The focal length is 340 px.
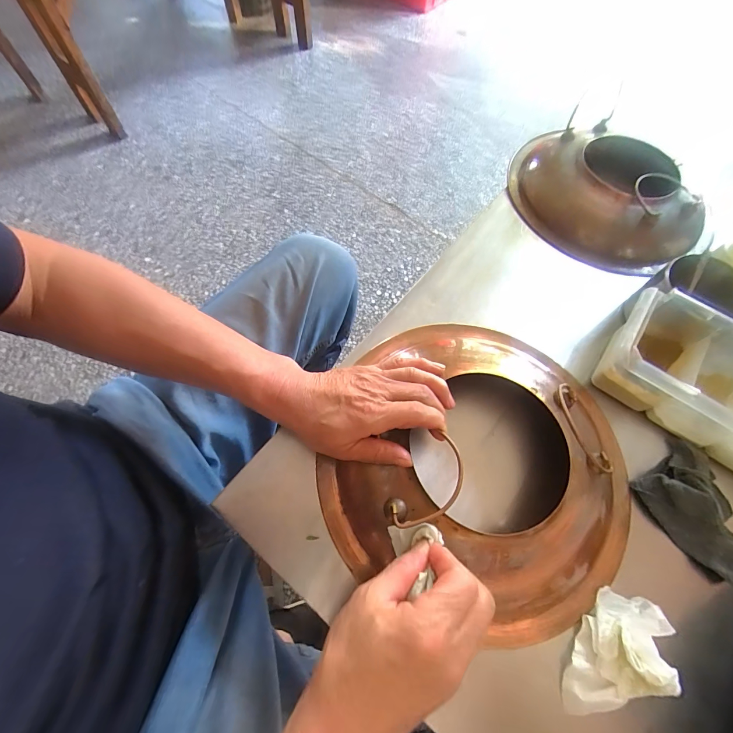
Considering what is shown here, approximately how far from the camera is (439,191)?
1146 mm

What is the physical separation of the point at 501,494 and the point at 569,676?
147 millimetres

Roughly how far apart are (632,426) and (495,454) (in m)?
0.15

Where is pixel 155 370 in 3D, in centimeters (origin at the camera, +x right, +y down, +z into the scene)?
(-19.7, 0.4, 32.0)

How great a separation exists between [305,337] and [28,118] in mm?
1639

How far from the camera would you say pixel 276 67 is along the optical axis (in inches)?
58.17

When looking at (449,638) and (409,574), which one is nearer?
(449,638)

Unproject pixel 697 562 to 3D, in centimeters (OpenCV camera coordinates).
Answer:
(29.1, 17.2, 30.1)

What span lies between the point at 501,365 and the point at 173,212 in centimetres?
115.9

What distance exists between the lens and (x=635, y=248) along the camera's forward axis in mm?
449

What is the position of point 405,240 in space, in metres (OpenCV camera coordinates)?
(0.120, -0.391, 1.059)

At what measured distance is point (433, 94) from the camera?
1.40 metres

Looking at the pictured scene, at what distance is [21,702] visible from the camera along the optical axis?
181 mm

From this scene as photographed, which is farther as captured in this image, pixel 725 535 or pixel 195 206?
pixel 195 206

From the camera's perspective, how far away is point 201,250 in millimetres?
1013

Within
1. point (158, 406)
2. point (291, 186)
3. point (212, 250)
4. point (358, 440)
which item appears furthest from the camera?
point (291, 186)

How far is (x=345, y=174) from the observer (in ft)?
3.91

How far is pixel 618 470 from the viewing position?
328 mm

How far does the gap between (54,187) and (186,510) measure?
4.368 feet

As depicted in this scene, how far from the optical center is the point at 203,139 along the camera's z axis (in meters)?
1.25

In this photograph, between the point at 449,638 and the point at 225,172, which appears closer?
the point at 449,638

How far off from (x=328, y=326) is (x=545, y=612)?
1.175 feet

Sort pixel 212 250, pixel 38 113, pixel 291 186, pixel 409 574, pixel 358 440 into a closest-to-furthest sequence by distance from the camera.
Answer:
pixel 409 574 < pixel 358 440 < pixel 212 250 < pixel 291 186 < pixel 38 113
